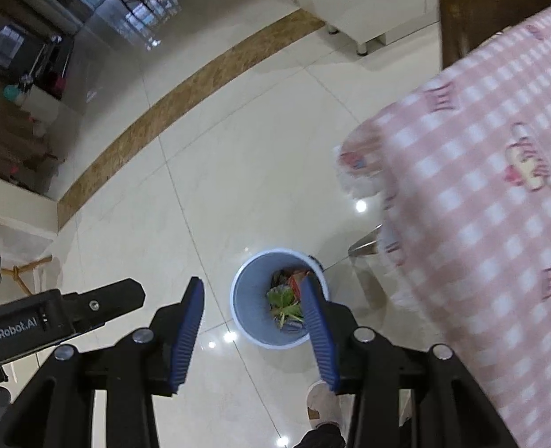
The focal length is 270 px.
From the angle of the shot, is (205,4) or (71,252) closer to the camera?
(71,252)

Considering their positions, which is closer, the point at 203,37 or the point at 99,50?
the point at 203,37

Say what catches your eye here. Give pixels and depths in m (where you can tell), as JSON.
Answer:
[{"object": "bin", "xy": [243, 308], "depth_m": 0.669}, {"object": "pink checked tablecloth", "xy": [491, 228]}]

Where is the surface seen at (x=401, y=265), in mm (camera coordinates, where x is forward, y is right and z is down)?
(195, 98, 32)

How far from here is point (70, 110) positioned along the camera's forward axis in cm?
188.5

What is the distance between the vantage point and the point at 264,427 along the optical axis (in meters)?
0.744

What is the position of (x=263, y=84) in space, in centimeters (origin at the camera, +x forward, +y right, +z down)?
(110.4, -4.5, -61.6)

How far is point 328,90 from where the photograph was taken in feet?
3.246

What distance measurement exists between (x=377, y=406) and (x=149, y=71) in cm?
198.8

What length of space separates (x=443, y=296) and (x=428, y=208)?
2.48 inches

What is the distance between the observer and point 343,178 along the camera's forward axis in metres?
0.333

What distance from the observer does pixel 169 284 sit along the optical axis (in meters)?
0.997

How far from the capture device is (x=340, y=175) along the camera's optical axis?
0.337 m

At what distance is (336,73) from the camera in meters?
0.999

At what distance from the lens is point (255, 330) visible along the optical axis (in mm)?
640

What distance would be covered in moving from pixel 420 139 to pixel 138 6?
3.527 m

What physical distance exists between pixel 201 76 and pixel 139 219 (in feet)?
2.666

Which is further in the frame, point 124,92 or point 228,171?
point 124,92
